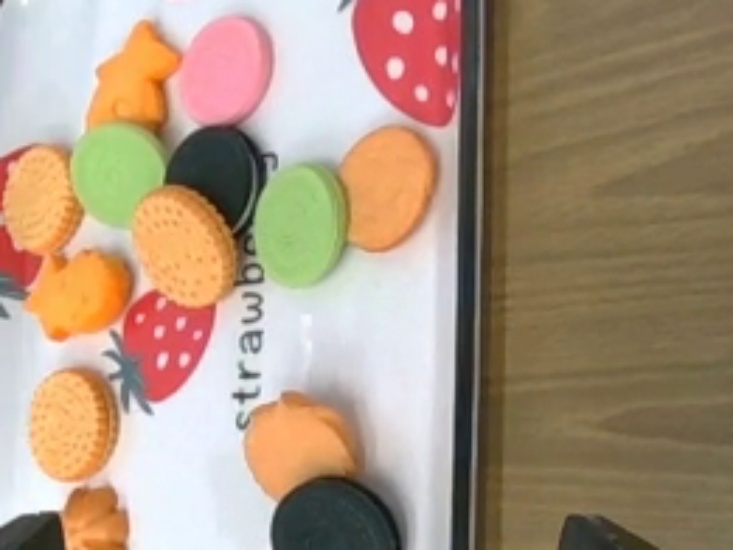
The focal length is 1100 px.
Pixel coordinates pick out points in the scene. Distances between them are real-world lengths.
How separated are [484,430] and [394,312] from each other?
0.177ft

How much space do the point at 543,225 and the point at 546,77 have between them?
0.049m

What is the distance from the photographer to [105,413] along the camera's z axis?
1.468ft

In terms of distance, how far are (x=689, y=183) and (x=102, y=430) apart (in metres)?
0.251

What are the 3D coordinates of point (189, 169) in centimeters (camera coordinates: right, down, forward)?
(-7.0, -4.1, 43.4)

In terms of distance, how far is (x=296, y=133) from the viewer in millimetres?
420

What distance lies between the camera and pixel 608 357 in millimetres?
337

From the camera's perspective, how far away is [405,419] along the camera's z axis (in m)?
0.370

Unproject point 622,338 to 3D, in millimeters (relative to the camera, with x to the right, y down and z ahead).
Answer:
(77, 20, 336)

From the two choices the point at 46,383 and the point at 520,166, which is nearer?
the point at 520,166

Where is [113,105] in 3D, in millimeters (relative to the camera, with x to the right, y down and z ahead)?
(-106, -71, 462)

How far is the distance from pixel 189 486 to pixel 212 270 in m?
0.087

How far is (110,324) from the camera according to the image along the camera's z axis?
0.462 meters

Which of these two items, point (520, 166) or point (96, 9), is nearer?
point (520, 166)

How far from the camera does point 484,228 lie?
1.179ft

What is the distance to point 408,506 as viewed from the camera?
1.188 feet

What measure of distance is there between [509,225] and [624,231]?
0.039 m

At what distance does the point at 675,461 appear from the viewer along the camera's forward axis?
1.049 feet

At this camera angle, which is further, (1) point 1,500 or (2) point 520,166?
(1) point 1,500

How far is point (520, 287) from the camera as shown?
35.7 cm

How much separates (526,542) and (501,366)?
0.057m
